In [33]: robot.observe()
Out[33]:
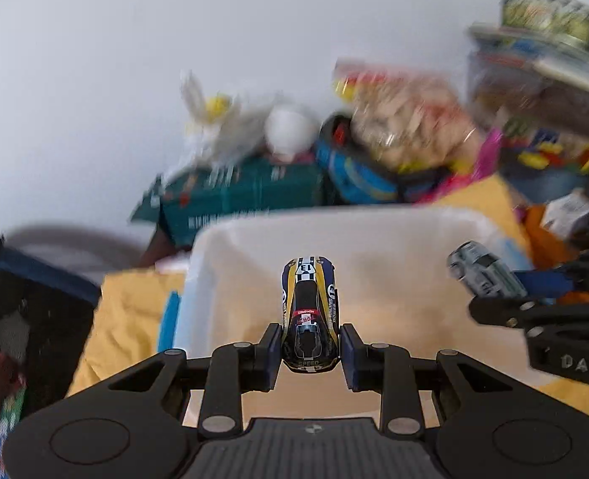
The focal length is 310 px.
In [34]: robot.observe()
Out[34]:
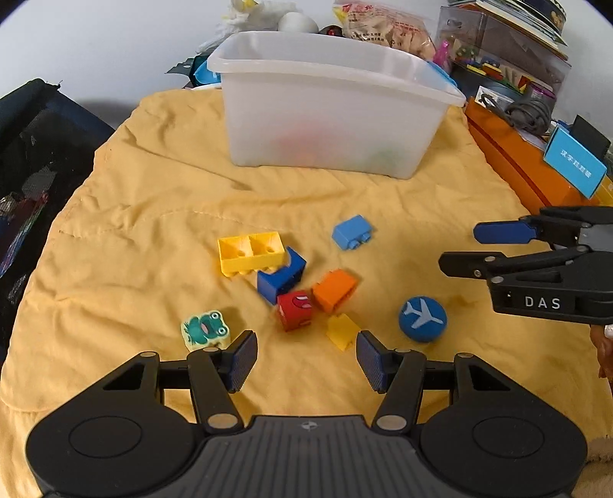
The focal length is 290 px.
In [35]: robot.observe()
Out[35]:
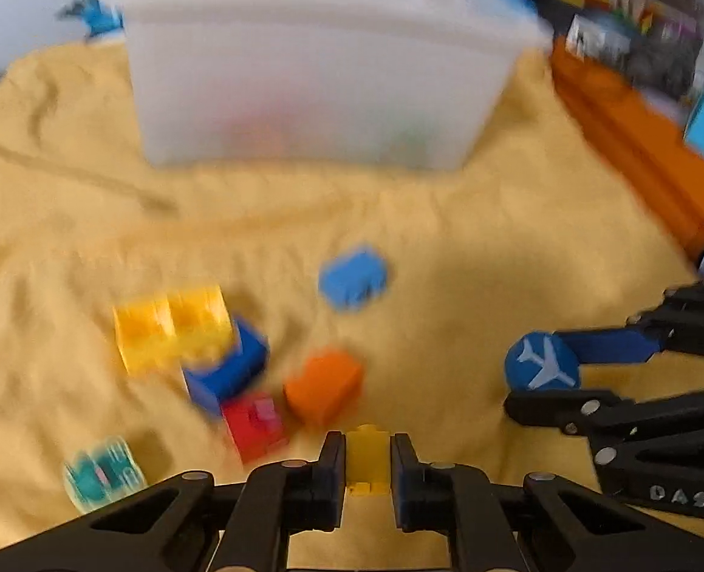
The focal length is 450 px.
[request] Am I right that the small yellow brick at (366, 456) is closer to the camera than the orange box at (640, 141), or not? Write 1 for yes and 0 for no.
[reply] 1
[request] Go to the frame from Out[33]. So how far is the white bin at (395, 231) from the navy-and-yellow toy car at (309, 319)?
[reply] Straight line: 16.0 cm.
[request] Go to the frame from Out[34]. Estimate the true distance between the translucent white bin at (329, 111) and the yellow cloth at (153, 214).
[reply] Around 19.7 cm.
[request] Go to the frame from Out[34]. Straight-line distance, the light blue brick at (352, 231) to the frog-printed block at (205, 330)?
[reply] About 14.0 cm apart.
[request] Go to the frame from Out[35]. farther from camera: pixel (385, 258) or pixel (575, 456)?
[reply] I think pixel (385, 258).
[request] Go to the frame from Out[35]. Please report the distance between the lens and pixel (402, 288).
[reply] Roughly 23.2 cm.
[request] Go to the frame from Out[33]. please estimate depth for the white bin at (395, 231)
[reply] Estimated at 26.1 cm.
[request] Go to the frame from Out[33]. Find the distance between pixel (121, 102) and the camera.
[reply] 50.2 cm.
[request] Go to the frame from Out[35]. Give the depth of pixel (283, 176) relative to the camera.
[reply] Roughly 28.6 cm from the viewpoint.
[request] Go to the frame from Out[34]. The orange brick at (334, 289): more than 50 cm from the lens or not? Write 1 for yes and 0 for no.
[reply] 0
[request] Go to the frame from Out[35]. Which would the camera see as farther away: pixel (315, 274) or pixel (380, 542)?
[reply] I'd go with pixel (315, 274).
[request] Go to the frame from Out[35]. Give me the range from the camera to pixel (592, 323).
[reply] I'd say 24.1 cm.
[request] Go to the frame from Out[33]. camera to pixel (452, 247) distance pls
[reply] Roughly 27.0 cm.
